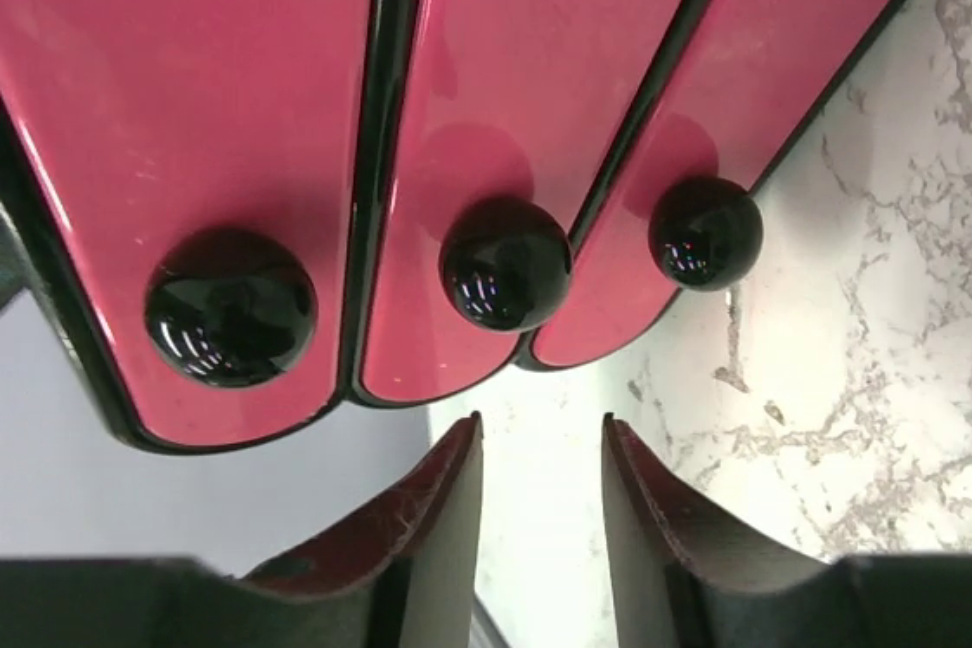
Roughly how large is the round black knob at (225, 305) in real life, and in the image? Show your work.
True size ≈ 2.9 cm
Edges: (158, 272), (305, 346)
Apparent size = √((305 − 158)² + (346 − 272)²) = 165 px
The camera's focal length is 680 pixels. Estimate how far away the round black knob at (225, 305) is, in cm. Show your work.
Distance = focal length × true size ÷ apparent size = 680 × 2.9 ÷ 165 = 12.0 cm
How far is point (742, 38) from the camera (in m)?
0.142
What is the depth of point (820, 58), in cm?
15.8
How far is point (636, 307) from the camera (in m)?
0.239
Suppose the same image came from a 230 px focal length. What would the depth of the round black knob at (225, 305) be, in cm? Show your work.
Distance = focal length × true size ÷ apparent size = 230 × 2.9 ÷ 165 = 4.0 cm
